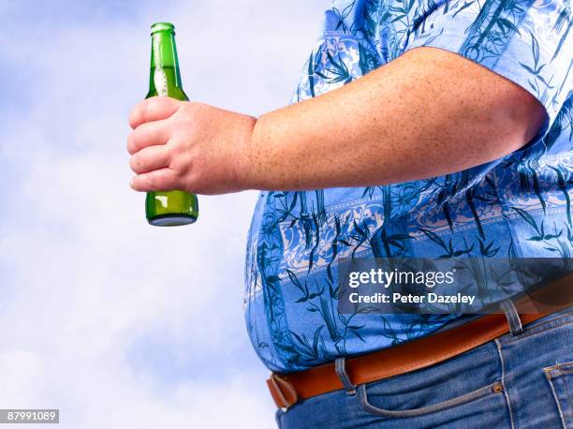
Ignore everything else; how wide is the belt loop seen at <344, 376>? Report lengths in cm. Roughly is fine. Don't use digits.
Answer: One centimetre.
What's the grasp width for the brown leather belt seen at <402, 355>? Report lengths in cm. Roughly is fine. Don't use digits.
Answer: Three centimetres.
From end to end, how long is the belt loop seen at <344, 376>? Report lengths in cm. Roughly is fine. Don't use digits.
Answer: Four centimetres.
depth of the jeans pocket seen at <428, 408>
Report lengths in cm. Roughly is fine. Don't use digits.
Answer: One hundred forty-eight centimetres.
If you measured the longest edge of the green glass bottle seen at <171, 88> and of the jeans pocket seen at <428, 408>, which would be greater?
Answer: The green glass bottle.
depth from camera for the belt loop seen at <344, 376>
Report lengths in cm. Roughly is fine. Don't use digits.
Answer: One hundred fifty-one centimetres.
